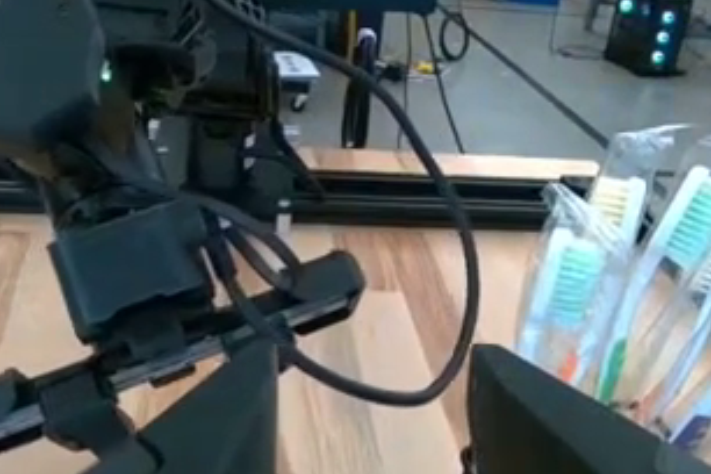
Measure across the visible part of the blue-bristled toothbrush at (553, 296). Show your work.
Real size ≈ 1.7 cm
Opposite edges: (531, 288), (588, 309)
Size in the image = √((588 - 531)² + (309 - 288)²) = 61 px
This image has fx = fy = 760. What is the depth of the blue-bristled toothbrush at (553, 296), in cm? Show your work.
Distance = focal length × real size / size in the image = 760 × 1.7 / 61 = 21.2 cm
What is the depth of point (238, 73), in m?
0.55
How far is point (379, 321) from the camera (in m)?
0.52
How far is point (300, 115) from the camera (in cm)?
333.3
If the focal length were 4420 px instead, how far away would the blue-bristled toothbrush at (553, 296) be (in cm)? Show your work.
Distance = focal length × real size / size in the image = 4420 × 1.7 / 61 = 123.2 cm
